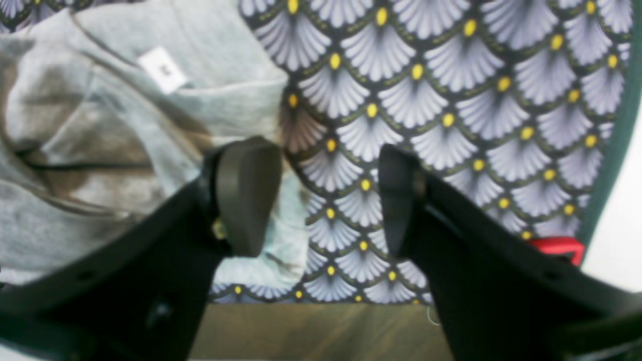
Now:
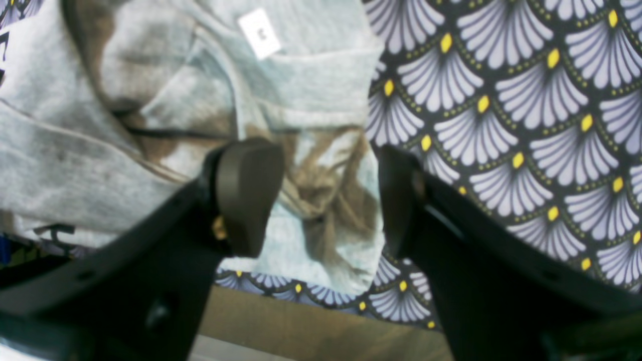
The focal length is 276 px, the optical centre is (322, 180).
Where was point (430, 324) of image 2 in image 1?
[357, 298]
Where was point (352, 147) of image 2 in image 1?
hidden
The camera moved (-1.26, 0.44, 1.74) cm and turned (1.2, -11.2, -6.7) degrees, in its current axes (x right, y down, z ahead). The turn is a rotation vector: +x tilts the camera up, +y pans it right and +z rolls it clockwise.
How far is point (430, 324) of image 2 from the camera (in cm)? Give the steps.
In image 1: (357, 298)
Lens distortion: small
Corrected for the turn = (357, 298) rotated by (-1.2, 11.2, 6.7) degrees = (399, 317)
Disparity in x = 399 − 430 = -31 px
Pixels from centre = 399 − 322 = 77 px
Depth = (focal length × move right − pixels from centre × move ahead) / disparity = (276 × (-1.26) − 77 × 1.74) / (-31) = (-347.76 − 133.98) / (-31) = -481.74 / (-31) = 15.5 cm
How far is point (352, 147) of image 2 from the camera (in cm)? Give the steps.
In image 1: hidden, so can't triangulate
Estimated depth ≈ 13.2 cm
